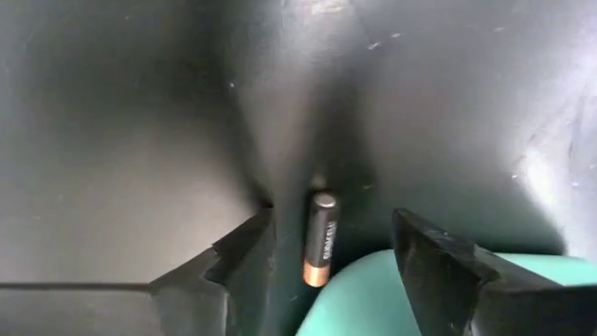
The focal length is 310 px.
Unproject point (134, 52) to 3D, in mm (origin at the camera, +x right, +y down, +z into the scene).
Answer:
(-39, -27, 72)

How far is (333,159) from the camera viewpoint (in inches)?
4.02

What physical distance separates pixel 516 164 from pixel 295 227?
0.301 ft

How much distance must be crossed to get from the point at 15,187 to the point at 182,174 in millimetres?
44

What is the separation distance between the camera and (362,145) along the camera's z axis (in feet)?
0.33

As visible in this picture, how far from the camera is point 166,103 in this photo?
8.1cm

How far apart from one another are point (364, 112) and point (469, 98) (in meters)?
0.04

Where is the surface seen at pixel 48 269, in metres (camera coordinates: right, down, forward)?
(-0.086, 0.035, 0.105)

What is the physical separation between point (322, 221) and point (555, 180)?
10.7 cm

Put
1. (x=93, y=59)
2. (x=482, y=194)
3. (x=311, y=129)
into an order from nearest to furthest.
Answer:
(x=93, y=59)
(x=311, y=129)
(x=482, y=194)

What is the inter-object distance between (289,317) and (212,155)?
0.344 feet

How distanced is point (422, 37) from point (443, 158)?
0.05 metres

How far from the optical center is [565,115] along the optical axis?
109 mm

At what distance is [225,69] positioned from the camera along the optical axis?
0.08m

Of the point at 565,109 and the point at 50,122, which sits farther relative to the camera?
the point at 565,109

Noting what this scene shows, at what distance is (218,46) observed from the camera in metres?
0.07

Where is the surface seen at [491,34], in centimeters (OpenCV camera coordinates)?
(5.4, -3.8, 8.5)

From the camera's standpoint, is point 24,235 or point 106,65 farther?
point 24,235

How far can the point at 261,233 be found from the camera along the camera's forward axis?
86mm

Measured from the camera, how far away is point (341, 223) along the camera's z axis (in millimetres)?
125

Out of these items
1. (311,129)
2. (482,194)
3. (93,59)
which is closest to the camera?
(93,59)

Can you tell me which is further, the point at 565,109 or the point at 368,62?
the point at 565,109

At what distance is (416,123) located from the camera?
99 mm
